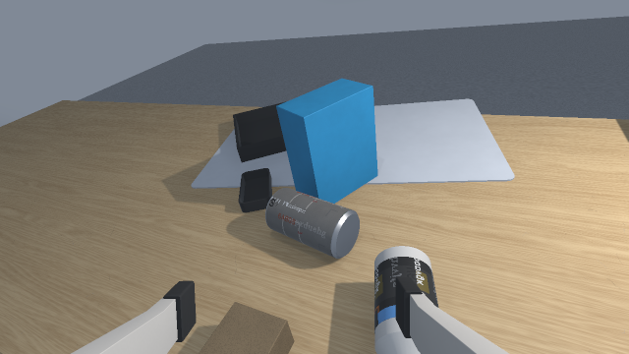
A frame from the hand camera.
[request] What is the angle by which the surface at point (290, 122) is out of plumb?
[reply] 0°
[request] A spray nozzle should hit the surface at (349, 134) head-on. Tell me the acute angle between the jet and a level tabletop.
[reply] 0°
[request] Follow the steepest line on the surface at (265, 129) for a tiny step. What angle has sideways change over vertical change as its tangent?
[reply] 90°
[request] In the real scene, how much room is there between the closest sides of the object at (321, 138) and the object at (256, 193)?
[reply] 4.3 cm
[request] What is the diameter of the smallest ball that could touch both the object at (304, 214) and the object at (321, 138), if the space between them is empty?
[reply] 1.4 cm
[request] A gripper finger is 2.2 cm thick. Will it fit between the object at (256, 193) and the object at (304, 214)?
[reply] Yes
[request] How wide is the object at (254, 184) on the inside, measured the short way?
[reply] 4.8 cm
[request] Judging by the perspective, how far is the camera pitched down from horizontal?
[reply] 34°
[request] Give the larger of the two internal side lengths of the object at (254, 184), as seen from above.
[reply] 9.2 cm
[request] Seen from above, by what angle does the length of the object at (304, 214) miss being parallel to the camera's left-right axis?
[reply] 36°
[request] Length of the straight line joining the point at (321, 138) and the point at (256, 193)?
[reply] 18.8 cm
